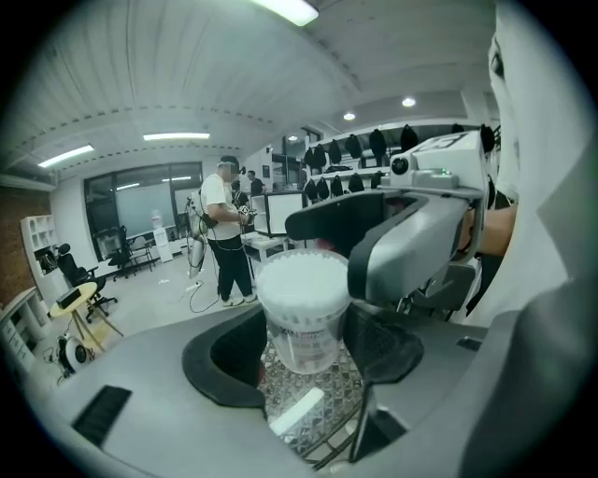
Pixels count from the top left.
Depth estimate for the spot at <396, 147>, please. Give it in m. Just the number. Answer: 1.42
Depth estimate for the spot at <211, 214>, please. Give it in m. Just the number. Answer: 1.05
Depth estimate for the spot at <309, 202>, please. Give it in m. Just the number. Answer: 1.94
Depth estimate for the spot at <288, 120>, please. Give it in m. Just the number. Answer: 2.51
Depth estimate for the spot at <193, 291>, please. Give it in m. Just the number. Answer: 1.74
Depth estimate for the spot at <250, 119>, please. Give it in m. Just the number. Answer: 2.30
